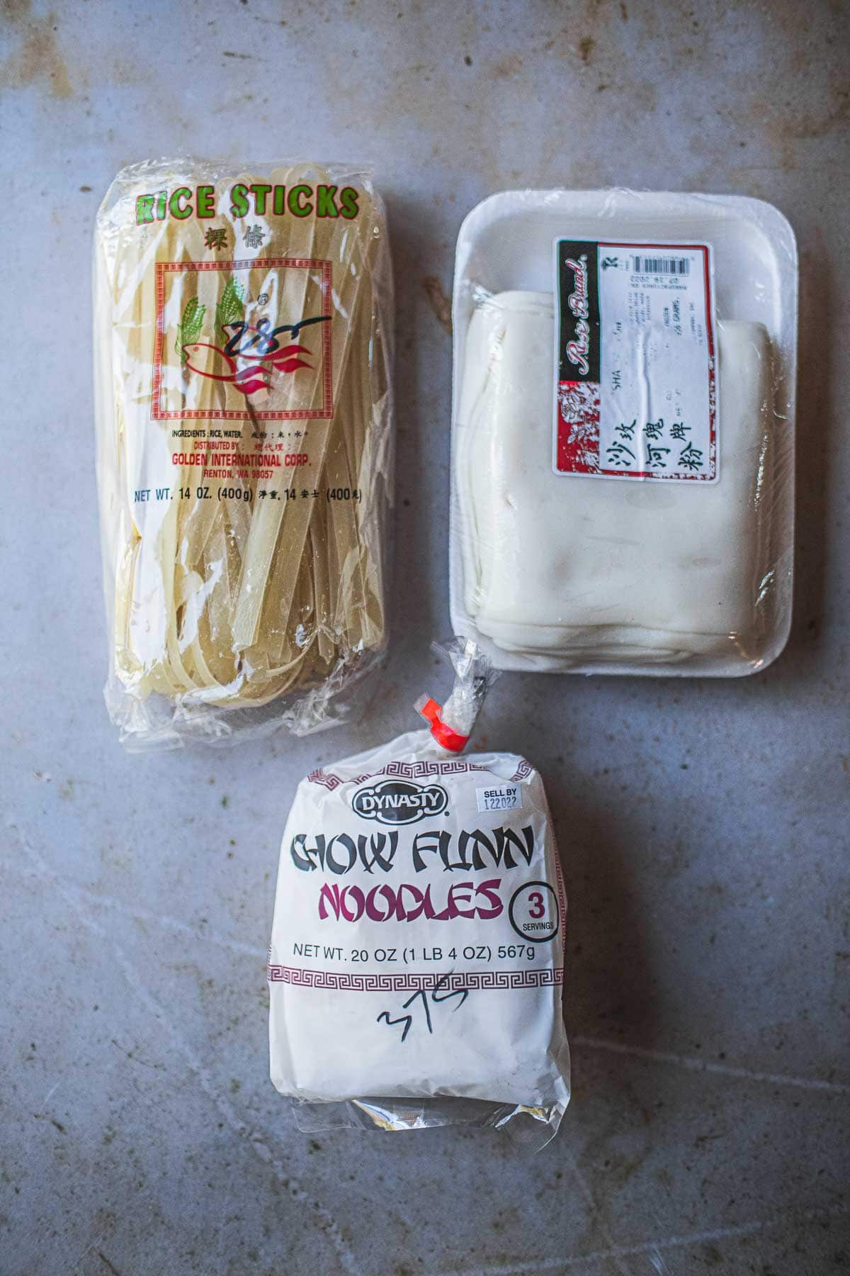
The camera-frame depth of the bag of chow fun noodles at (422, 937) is 20 inches.
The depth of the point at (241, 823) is 24 inches.
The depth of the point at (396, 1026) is 20 inches.
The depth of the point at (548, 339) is 22 inches.
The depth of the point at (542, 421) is 22 inches.
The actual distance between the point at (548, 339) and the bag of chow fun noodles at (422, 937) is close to 12 inches.
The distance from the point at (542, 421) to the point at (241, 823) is 11 inches.
